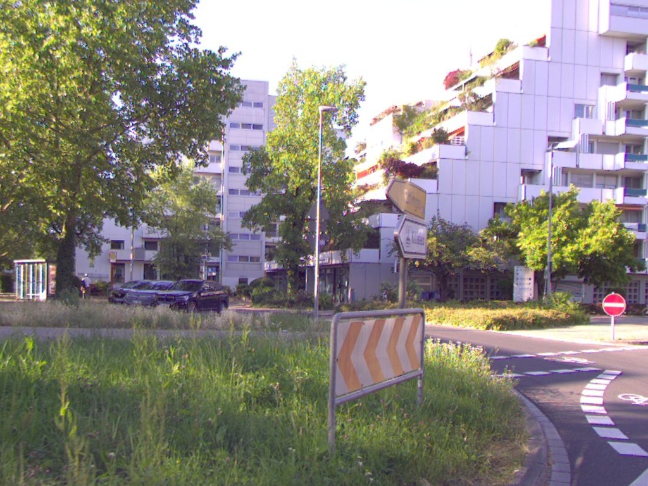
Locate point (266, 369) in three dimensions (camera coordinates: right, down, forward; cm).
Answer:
(-62, 130, 660)

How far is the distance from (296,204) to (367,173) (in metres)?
22.4

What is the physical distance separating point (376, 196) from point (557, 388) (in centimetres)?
4548

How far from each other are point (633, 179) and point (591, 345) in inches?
1924

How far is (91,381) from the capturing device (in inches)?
217

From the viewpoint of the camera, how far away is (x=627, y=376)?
35.4 ft

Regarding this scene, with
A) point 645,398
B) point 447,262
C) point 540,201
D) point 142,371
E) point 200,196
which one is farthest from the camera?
point 200,196

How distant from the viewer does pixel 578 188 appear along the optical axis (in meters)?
46.3

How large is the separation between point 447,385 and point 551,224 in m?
40.4

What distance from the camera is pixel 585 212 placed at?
4608cm

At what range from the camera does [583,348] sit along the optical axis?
15306 millimetres

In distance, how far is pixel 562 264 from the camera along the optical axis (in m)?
46.4

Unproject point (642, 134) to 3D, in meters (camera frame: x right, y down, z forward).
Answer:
(26.45, -8.61, 57.95)

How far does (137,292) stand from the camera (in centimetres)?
2705

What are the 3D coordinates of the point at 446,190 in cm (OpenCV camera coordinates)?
(948, -391, 5211)

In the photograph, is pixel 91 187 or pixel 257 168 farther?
pixel 257 168

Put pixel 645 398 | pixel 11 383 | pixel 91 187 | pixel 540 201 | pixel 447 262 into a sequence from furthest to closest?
1. pixel 540 201
2. pixel 447 262
3. pixel 91 187
4. pixel 645 398
5. pixel 11 383

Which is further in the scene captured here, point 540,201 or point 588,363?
point 540,201

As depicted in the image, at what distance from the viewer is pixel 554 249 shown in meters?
44.4

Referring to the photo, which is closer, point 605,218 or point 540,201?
point 605,218

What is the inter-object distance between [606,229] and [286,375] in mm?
41567

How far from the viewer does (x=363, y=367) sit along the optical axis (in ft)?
16.0

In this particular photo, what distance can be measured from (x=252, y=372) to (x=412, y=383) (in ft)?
5.52
